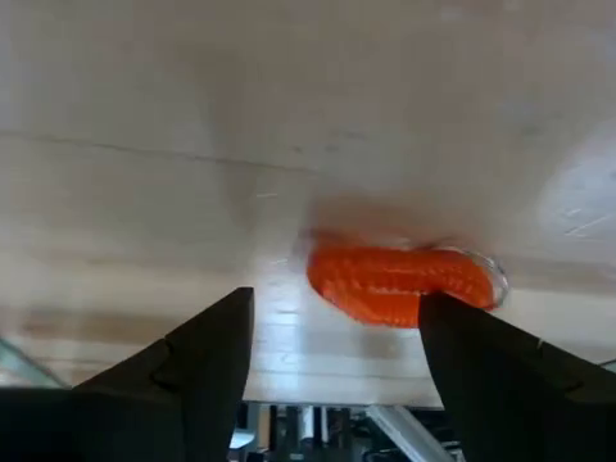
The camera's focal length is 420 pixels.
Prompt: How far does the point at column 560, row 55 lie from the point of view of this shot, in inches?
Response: ~2.2in.

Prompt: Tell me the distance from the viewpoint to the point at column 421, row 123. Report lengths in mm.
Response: ~66mm.

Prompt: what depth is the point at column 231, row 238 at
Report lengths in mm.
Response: ~98mm.

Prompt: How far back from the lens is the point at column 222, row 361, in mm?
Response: ~77mm.

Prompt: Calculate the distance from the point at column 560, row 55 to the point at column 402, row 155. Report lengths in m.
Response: ~0.026m.

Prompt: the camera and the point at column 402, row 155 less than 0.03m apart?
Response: No.

